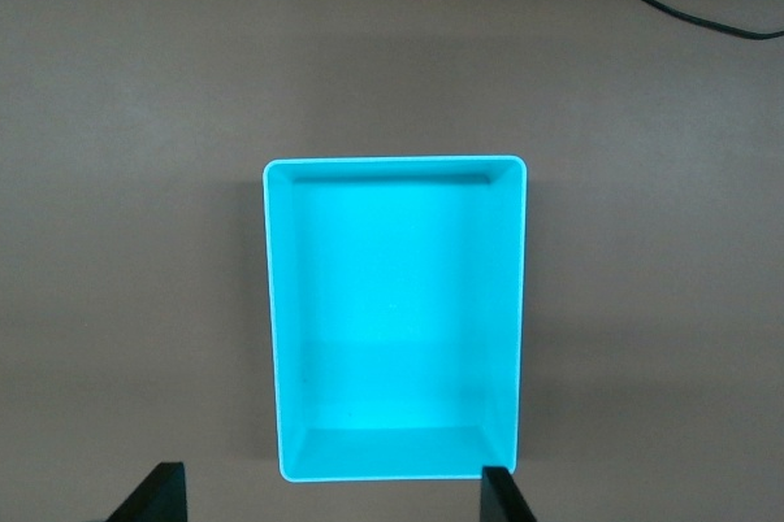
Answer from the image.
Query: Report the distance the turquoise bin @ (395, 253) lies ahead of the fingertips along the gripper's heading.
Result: 40.9 cm
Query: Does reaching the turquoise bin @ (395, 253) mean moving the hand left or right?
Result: Right
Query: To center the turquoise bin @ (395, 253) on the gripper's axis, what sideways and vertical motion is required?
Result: Right 4.2 cm, up 5.8 cm
